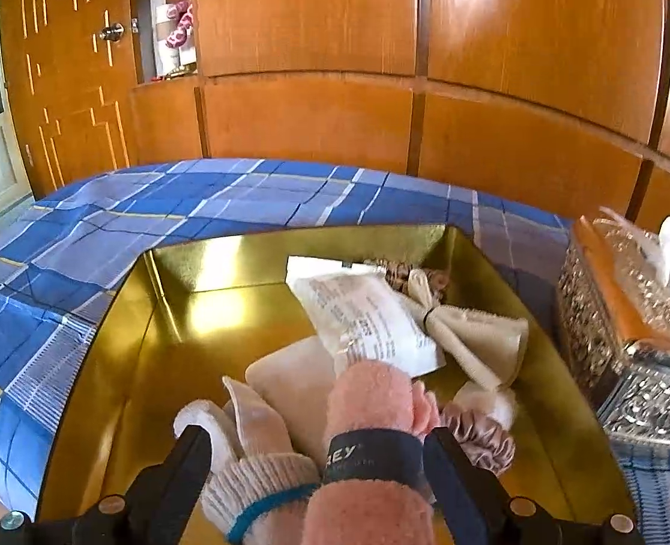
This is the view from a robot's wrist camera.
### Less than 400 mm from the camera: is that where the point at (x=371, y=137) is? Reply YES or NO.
NO.

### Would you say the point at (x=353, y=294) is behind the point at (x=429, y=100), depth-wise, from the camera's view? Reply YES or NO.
NO.

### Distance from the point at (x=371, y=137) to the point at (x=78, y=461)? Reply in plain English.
The distance separating the point at (x=78, y=461) and the point at (x=371, y=137) is roughly 558 mm.

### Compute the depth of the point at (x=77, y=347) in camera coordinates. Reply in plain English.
From the viewpoint of this photo, the point at (x=77, y=347) is 250 mm away.

